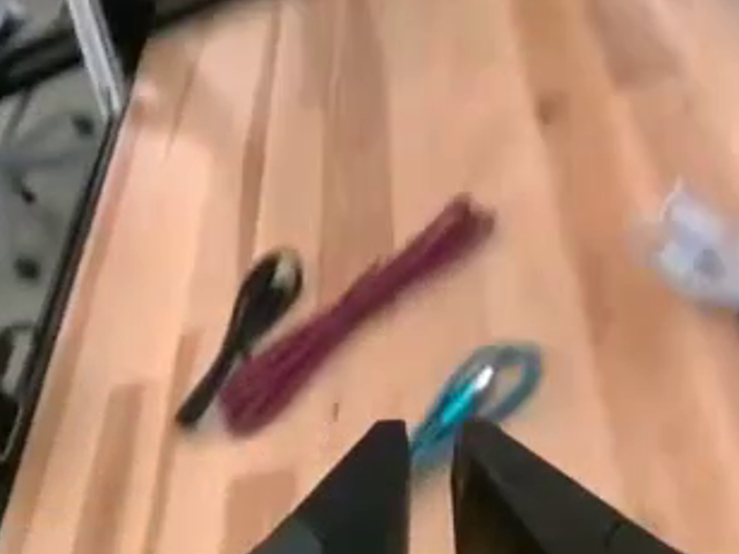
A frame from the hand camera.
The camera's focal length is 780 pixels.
What depth would a depth sensor at the camera report for the surface at (x=365, y=113)?

About 0.524 metres

What depth would a depth sensor at the camera report for the surface at (x=267, y=440)?

About 0.373 metres

What depth would a depth sensor at the camera report for the surface at (x=586, y=435)?

About 0.313 metres

What depth would a depth sensor at the camera report for the surface at (x=176, y=207)?

About 0.535 metres

What depth would a depth sensor at the camera report for the surface at (x=173, y=327)?

About 0.454 metres

What depth would a depth sensor at the camera report for the surface at (x=692, y=473)?

About 0.287 metres

Let me know whether the surface at (x=303, y=17) is farther from the camera than 0.3 metres. Write 1 for yes and 0 for no.

1

I'd like to know the distance between the surface at (x=173, y=327) and the surface at (x=692, y=473).

About 0.292 metres

